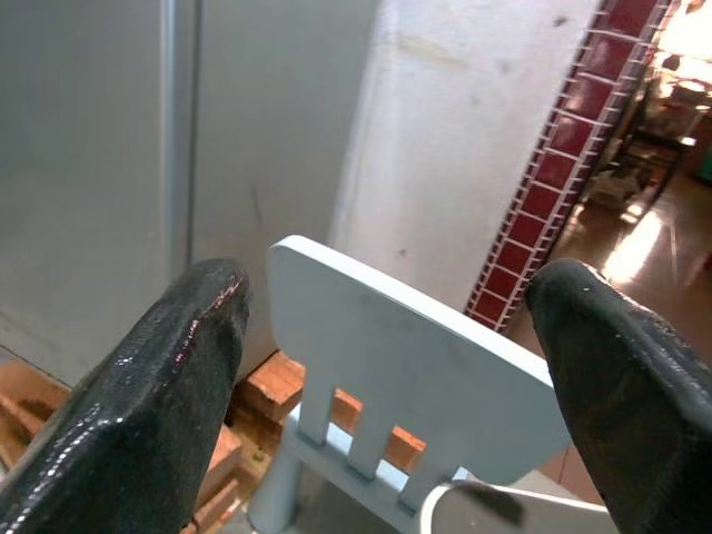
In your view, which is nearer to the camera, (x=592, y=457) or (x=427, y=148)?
(x=592, y=457)

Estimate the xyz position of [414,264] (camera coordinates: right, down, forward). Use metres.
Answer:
(0.104, 0.002, 0.815)

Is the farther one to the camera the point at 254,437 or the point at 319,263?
the point at 254,437

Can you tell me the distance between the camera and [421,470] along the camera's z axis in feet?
1.746

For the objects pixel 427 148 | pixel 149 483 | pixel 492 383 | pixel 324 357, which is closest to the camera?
pixel 149 483

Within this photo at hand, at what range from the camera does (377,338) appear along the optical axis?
46.4 cm

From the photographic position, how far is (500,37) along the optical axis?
610mm

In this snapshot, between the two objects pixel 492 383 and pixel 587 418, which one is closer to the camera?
pixel 587 418

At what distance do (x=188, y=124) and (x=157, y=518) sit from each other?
452mm

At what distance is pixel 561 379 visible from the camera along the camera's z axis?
0.089m

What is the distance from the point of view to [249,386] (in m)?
0.827

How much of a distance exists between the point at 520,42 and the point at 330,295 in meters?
0.429

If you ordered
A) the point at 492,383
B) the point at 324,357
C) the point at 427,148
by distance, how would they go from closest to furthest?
1. the point at 492,383
2. the point at 324,357
3. the point at 427,148

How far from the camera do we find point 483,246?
0.725 m

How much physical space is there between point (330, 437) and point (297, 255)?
1.016 ft

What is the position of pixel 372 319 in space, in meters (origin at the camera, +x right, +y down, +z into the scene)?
(0.015, 0.058, 0.457)

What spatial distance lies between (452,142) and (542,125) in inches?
5.40

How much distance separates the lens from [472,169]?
2.281 feet

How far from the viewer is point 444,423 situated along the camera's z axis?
1.538 feet

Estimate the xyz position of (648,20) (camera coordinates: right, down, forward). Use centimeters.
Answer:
(32.9, -27.5, 50.5)

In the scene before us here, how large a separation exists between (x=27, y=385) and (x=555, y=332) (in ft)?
3.317

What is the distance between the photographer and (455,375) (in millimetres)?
429

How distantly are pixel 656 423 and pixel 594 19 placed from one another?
61.7 cm
